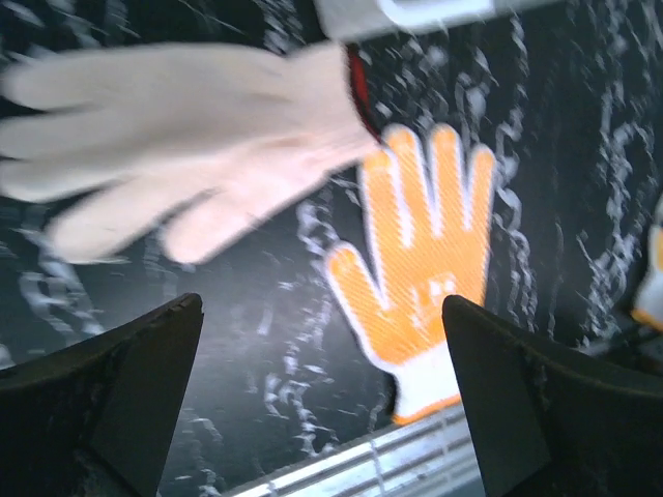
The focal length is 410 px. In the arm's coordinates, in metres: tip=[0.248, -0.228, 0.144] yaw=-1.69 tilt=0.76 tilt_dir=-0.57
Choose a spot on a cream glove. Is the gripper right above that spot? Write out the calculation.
Cream glove: pixel (226, 132)
Spot straight below the gripper: (248, 244)
Gap right in the image ≈ -0.014 m
Gap up in the image ≈ 0.070 m
Image right, in the arm's axes = (cos(yaw), sin(yaw)) = (cos(-1.69), sin(-1.69)) = (-0.119, -0.993)
Image up, in the arm's axes = (-sin(yaw), cos(yaw)) = (0.993, -0.119)
Move = gap right · image right + gap up · image up = -0.014 · (-0.119, -0.993) + 0.070 · (0.993, -0.119) = (0.071, 0.006) m
Goal = tip + move = (0.248, -0.228) + (0.071, 0.006) = (0.319, -0.222) m
Distance to move = √(0.071² + 0.006²) = 0.071 m
Lined up (within 0.02 m)? 0.071 ≥ 0.02, so no
